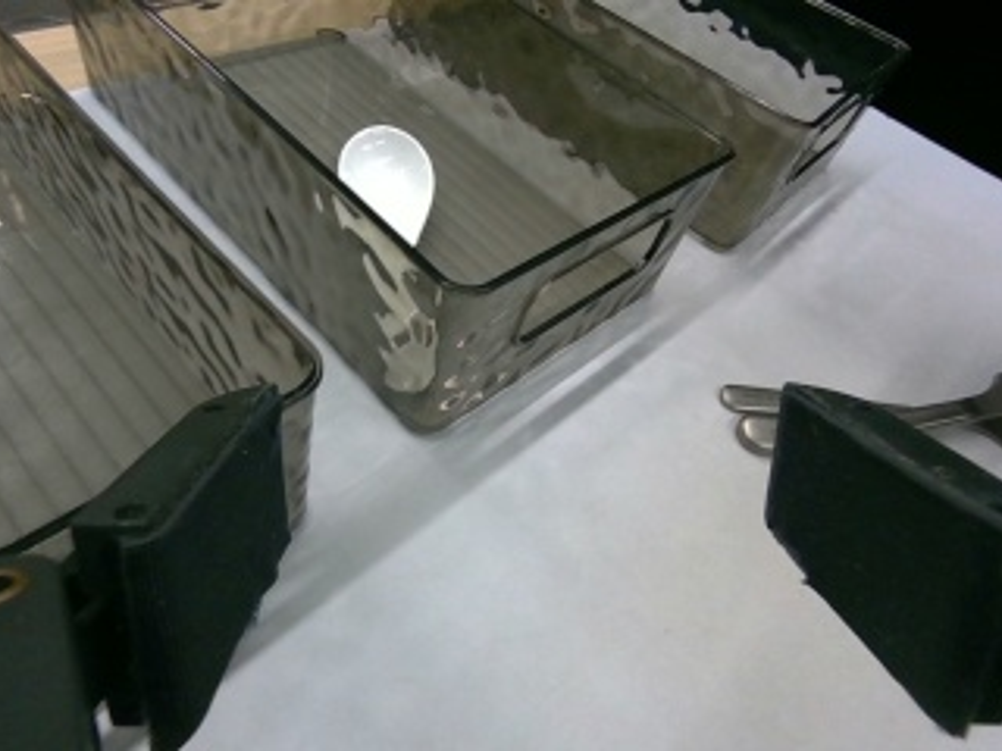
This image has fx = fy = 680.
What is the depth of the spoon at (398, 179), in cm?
31.0
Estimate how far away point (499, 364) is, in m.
0.241
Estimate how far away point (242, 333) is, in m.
0.186
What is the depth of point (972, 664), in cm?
6.8
